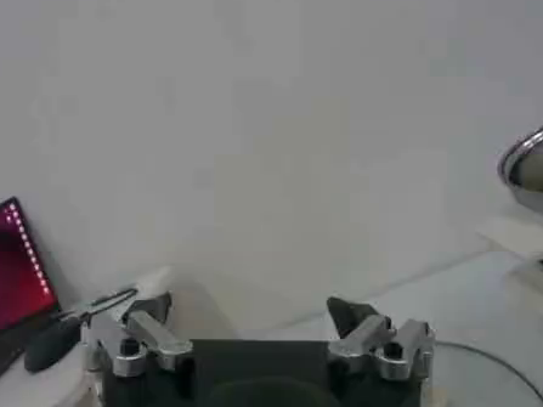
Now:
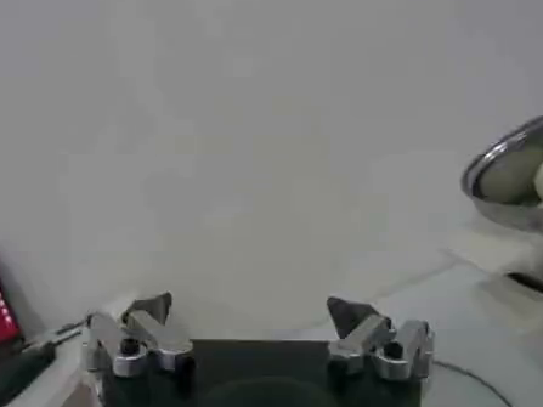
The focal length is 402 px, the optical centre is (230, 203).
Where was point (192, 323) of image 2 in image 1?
[219, 301]
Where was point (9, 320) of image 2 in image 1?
[46, 290]
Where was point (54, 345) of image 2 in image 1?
[90, 315]
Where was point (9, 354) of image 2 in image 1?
[48, 321]
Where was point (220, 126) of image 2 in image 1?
[253, 110]
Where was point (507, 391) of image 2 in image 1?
[532, 376]
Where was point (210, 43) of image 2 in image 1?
[246, 26]
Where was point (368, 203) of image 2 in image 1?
[398, 189]
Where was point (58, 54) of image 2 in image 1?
[97, 35]
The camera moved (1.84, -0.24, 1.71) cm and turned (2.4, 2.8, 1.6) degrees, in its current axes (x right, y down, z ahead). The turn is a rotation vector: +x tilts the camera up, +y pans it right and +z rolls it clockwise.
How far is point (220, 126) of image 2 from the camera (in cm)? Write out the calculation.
Same point in image 1: (253, 110)
Lens distortion: small
With the camera's turn undone = (253, 110) rotated by (-2.4, -2.8, -1.6) degrees = (231, 127)
Parallax in x = 231 - 220 = 11 px
Pixels from centre = 231 - 230 = 1 px
Depth = (focal length × move right - pixels from centre × move ahead) / parallax = (402 × 1.84 - 1 × 1.71) / 11 = (739.68 - 1.71) / 11 = 737.97 / 11 = 67.1 cm
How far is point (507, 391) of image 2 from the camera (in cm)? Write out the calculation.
Same point in image 1: (532, 376)
Lens distortion: small
With the camera's turn undone = (532, 376) rotated by (-2.4, -2.8, -1.6) degrees = (512, 382)
Parallax in y = 382 - 391 = -9 px, too small to triangulate
Estimated depth ≈ 41.4 cm
